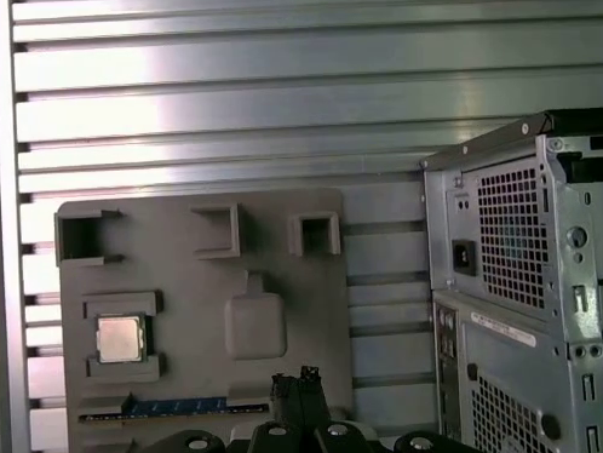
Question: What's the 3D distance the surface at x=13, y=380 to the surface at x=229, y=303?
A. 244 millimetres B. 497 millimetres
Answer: A

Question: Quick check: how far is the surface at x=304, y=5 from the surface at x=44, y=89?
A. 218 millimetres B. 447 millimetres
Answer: A

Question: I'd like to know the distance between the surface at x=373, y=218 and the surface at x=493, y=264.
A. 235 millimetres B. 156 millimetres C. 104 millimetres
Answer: C

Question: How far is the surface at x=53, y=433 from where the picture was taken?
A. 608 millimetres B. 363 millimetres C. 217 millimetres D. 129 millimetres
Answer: B

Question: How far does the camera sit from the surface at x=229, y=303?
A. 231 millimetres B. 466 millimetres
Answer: A

